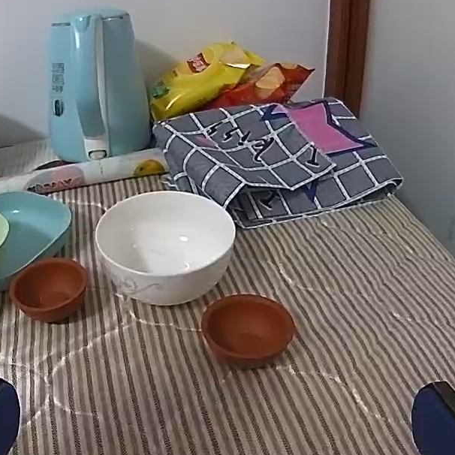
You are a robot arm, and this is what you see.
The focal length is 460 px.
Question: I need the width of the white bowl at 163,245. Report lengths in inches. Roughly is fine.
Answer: About 5 inches.

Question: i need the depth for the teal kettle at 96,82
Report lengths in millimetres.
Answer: About 496 millimetres.

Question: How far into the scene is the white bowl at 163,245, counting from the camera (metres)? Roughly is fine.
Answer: About 0.44 metres.

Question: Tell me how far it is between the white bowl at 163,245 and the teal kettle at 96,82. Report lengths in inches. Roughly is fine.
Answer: About 8 inches.

